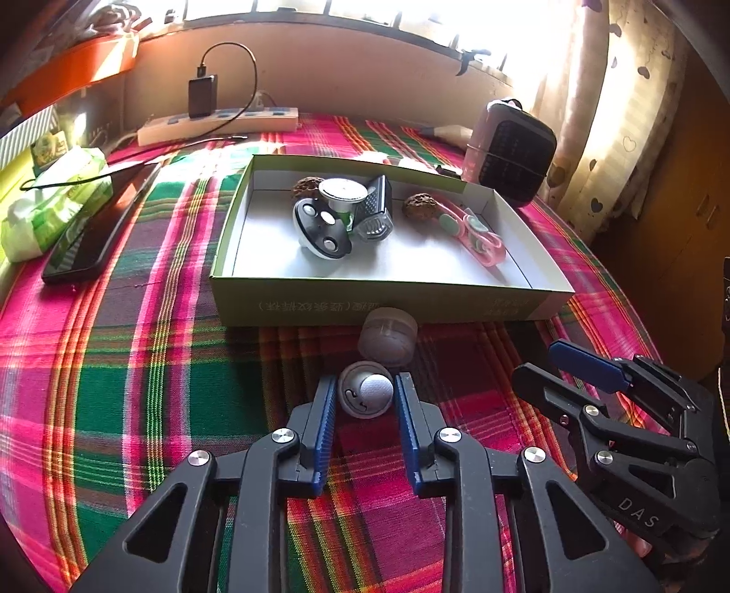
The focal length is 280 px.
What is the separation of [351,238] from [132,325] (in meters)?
0.159

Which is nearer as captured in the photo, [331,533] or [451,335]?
[331,533]

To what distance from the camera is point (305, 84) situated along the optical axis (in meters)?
0.402

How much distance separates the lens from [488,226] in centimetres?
26.9

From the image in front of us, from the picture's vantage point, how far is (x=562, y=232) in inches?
13.98

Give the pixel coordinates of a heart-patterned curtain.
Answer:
(606, 114)

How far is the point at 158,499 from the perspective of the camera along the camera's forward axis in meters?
0.045

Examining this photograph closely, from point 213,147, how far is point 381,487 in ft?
1.261

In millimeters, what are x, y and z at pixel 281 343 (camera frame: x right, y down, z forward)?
(-42, 17, 138)

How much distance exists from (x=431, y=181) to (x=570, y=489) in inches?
10.16

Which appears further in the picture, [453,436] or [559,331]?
[559,331]

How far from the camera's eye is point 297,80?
39.1 cm

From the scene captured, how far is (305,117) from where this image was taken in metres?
0.407

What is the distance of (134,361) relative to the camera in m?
0.108

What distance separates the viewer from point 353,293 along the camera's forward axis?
5.10 inches

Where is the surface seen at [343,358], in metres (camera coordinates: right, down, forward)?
(-0.011, 0.025, 0.141)

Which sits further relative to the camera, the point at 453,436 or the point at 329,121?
the point at 329,121

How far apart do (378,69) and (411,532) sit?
654 mm
